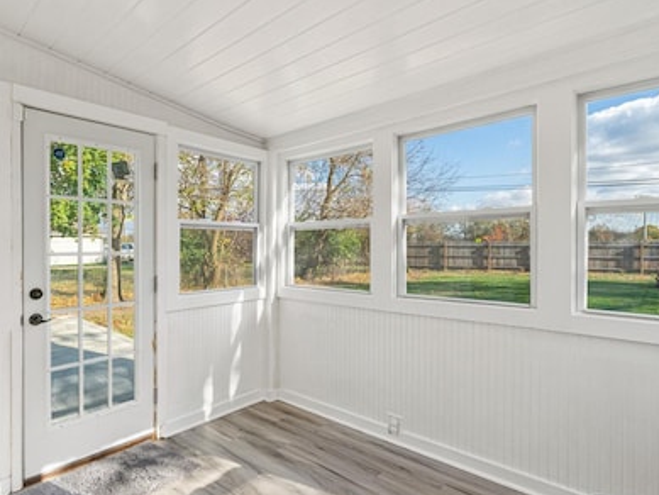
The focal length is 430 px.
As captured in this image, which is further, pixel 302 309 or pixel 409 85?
pixel 302 309

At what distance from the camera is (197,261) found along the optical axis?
10.4 feet

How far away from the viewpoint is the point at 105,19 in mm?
2021

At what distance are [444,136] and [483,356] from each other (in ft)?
4.59

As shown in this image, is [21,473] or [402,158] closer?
[21,473]

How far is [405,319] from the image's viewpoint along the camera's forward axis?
2.93 metres

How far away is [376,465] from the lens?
8.71 ft

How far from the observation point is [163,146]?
9.41 ft

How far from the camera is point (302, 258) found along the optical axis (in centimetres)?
365

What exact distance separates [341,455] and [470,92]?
2369 mm

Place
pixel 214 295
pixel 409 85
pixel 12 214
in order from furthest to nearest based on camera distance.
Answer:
pixel 214 295 > pixel 409 85 > pixel 12 214

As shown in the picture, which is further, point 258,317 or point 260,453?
point 258,317

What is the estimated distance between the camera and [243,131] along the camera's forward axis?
3.49 m

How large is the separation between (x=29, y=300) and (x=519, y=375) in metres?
2.77

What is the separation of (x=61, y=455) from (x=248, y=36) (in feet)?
8.50

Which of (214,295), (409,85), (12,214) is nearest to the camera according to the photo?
(12,214)

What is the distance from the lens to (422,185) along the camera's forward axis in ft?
9.75

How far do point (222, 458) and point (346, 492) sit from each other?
0.82m

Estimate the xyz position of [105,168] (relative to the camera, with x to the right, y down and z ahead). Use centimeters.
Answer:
(-144, -51, 258)

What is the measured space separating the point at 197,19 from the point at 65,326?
74.0 inches

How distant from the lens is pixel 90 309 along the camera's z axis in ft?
8.21

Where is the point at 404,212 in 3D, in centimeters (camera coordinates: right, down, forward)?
(50, -24, 306)

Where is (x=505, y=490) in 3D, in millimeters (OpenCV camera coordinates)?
(947, 1339, 2463)
